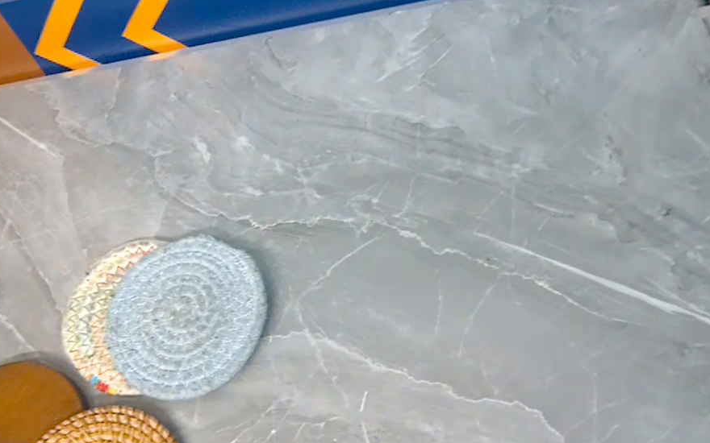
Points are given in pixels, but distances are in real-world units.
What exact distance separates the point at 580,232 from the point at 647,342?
0.074 meters

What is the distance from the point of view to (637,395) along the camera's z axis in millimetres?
313

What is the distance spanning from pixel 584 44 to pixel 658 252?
16.3cm

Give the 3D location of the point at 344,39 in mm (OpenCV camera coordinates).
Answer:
(-11, -135, 460)

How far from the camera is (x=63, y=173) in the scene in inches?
16.53

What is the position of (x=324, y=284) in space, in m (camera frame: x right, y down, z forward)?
(-0.022, 0.041, 0.359)

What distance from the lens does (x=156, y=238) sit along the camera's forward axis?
1.266 ft

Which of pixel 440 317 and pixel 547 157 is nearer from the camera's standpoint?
pixel 440 317

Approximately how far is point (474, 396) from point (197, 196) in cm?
23.5

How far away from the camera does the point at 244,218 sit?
38.8 centimetres

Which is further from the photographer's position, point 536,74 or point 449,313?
point 536,74

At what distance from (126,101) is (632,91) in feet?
1.264

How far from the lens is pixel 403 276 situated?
1.174 feet

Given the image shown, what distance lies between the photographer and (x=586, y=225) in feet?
1.200

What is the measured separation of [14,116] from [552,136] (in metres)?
0.432

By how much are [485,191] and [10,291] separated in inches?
13.59

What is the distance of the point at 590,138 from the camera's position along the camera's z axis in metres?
0.397

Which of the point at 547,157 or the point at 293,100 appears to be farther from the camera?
the point at 293,100

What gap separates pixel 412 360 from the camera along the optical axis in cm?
33.0

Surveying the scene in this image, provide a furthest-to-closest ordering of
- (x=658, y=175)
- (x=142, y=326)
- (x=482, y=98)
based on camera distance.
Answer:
(x=482, y=98)
(x=658, y=175)
(x=142, y=326)

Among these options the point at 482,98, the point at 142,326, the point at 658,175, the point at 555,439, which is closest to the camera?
the point at 555,439

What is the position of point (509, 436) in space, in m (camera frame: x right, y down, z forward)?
(0.086, 0.116, 0.306)

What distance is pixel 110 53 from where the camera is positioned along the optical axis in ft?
1.622
